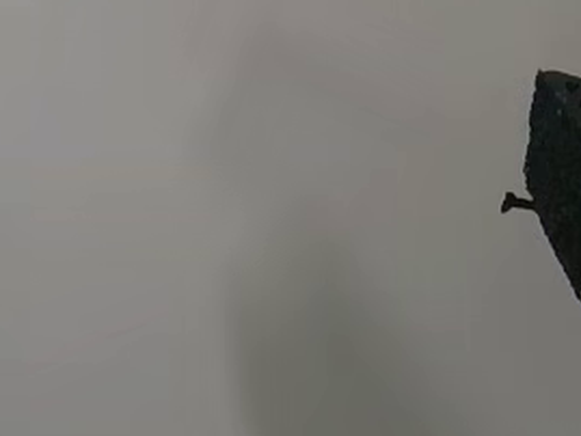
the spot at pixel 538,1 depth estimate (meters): 0.177
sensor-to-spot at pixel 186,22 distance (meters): 0.206
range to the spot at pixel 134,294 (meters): 0.193
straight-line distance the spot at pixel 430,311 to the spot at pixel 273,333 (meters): 0.033
